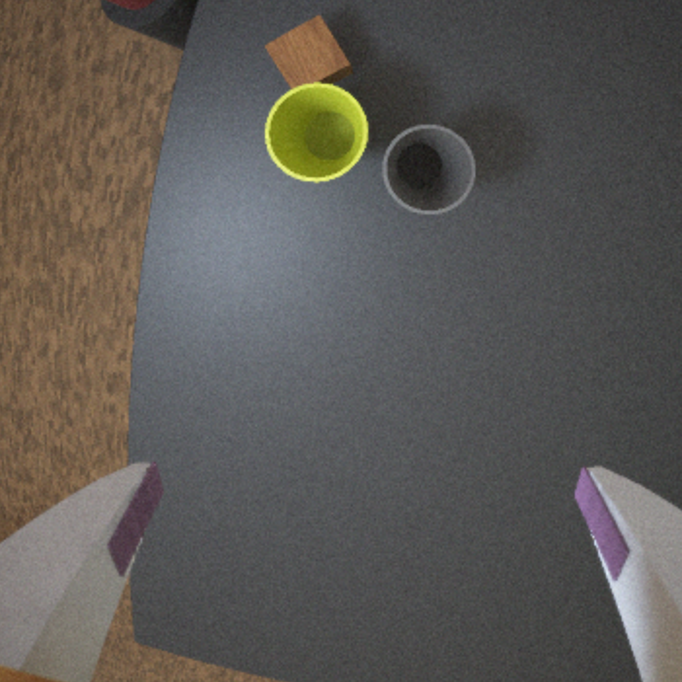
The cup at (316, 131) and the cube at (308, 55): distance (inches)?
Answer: About 3.2 inches.
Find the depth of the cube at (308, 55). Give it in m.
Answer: Looks like 0.397 meters.
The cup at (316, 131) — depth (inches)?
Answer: Roughly 18.4 inches from the viewpoint.
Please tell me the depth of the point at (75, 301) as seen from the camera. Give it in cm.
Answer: It's 145.6 centimeters away.
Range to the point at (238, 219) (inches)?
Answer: 19.9 inches.
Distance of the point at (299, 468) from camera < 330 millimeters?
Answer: no
